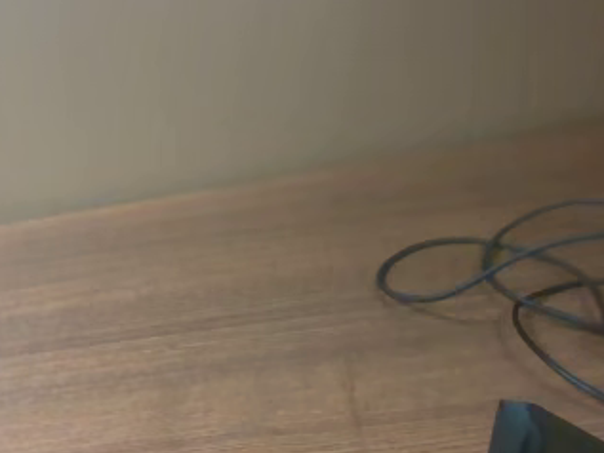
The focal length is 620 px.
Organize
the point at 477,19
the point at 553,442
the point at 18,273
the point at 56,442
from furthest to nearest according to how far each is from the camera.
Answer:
the point at 477,19
the point at 18,273
the point at 56,442
the point at 553,442

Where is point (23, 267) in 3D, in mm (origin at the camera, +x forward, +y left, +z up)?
(530, 251, -38)

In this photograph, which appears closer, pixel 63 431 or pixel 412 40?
pixel 63 431

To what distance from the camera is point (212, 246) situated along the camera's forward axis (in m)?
0.530

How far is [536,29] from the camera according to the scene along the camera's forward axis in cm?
63.1

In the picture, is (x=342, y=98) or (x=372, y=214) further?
(x=342, y=98)

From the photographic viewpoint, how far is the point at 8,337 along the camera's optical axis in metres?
0.438

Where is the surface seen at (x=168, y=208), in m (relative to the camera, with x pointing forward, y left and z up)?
(0.606, 0.134, 0.018)

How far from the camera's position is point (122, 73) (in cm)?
58.3

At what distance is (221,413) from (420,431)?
0.108 metres

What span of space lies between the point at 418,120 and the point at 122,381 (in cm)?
41.3

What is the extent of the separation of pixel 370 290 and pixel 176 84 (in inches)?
11.49

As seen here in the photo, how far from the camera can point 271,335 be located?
41.5 cm

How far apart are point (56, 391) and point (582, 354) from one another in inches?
12.42

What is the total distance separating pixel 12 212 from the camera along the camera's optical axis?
2.060 ft

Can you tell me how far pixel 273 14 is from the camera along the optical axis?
22.93 inches

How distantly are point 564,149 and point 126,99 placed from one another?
1.389 feet

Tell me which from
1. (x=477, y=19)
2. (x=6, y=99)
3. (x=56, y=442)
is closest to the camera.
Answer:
(x=56, y=442)

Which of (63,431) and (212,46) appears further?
(212,46)

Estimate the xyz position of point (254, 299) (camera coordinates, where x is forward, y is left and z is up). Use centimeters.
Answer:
(45.2, 3.6, -5.3)

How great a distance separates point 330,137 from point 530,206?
208 millimetres

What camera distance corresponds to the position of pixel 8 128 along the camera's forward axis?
588 millimetres

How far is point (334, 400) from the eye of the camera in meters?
0.359
